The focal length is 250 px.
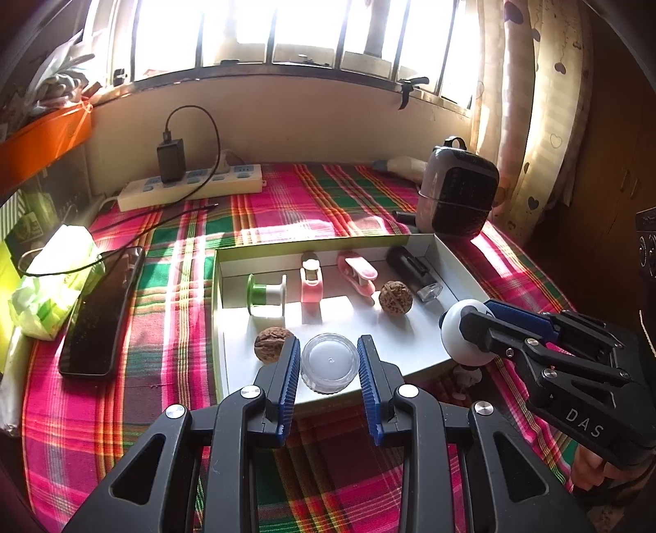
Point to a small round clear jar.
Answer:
(329,362)

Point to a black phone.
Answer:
(101, 312)

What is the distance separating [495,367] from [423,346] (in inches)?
3.22

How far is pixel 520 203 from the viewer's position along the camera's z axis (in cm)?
69.1

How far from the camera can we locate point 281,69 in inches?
13.82

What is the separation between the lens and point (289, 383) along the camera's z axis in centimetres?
8.8

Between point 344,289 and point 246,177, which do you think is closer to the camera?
point 344,289

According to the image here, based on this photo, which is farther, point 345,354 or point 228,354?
point 228,354

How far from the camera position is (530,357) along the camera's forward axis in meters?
0.086

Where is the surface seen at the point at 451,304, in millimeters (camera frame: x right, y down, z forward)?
(131, 28, 244)

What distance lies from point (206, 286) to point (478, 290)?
0.870ft

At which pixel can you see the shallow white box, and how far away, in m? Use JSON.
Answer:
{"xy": [450, 259], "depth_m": 0.255}

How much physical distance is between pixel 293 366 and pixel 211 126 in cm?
48.0

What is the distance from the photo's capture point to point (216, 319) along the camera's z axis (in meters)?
0.168

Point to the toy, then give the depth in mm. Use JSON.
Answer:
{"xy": [457, 334], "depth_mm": 136}

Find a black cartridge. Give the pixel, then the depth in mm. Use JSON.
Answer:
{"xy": [412, 269], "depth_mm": 246}

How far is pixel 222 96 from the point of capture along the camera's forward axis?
0.351 metres

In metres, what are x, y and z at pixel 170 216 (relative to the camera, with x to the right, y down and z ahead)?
(-0.226, -0.089, 0.304)

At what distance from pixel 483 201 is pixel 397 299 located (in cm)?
21.6

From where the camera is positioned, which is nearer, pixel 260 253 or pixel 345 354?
pixel 345 354

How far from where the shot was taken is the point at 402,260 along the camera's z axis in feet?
0.836

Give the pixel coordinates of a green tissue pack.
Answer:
(53, 283)

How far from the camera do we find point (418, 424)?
0.061 metres
